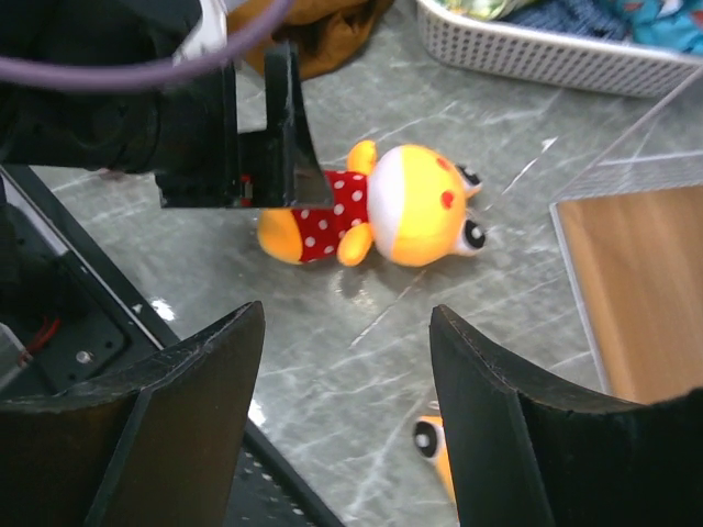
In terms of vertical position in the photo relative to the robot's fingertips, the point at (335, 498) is further down.
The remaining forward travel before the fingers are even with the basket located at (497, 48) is 36.7 cm.
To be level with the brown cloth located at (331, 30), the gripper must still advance 40.4 cm.
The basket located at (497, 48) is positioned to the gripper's right.
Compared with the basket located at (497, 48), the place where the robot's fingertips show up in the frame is lower.
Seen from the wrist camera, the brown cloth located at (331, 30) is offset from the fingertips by 2.9 cm left.
